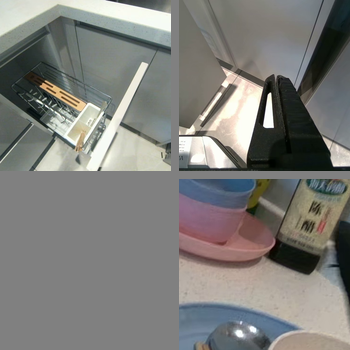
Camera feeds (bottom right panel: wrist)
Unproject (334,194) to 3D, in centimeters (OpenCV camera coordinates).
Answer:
(8.5, -9.0, 49.2)

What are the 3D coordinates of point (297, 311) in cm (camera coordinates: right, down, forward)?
(3.4, 5.1, 42.3)

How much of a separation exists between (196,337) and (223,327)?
0.027 m

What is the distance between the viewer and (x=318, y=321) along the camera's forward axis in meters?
0.419

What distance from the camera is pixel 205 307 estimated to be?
302mm

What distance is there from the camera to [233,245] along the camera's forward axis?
0.496 metres

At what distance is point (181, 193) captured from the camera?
43.5cm

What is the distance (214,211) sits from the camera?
444 millimetres

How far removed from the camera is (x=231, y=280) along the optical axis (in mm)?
431

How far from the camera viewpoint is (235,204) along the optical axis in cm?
45.4

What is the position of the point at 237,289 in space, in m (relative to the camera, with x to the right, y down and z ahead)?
(-0.032, 0.028, 0.414)

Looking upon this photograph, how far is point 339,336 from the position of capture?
0.409m

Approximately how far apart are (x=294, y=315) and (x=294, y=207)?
6.40 inches

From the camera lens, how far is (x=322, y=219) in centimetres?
50.7
